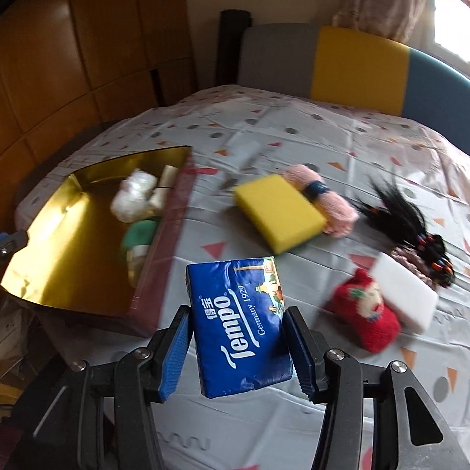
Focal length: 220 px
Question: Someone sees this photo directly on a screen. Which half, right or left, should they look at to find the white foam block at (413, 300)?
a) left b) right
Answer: b

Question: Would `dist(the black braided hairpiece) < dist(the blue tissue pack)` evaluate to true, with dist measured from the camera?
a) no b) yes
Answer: a

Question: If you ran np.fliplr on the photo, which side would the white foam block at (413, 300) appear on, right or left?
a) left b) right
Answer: a

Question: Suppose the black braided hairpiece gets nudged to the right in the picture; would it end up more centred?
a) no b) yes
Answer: a

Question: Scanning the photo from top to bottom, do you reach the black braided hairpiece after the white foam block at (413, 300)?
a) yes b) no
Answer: b

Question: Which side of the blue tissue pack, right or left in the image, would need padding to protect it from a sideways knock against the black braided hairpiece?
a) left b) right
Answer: b

